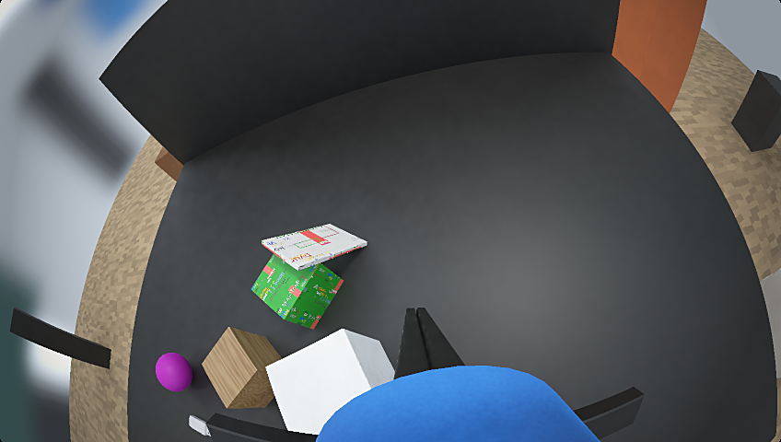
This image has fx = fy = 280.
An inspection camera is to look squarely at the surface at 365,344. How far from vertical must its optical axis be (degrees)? 90
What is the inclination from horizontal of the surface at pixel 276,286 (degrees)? 0
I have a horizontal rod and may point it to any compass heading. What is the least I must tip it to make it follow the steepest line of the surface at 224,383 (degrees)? 0
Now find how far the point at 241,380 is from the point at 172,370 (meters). 0.156
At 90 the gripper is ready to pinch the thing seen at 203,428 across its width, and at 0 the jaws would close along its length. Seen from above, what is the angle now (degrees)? 3
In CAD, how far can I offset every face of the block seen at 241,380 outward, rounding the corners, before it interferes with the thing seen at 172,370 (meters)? 0.085
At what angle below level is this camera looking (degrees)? 56
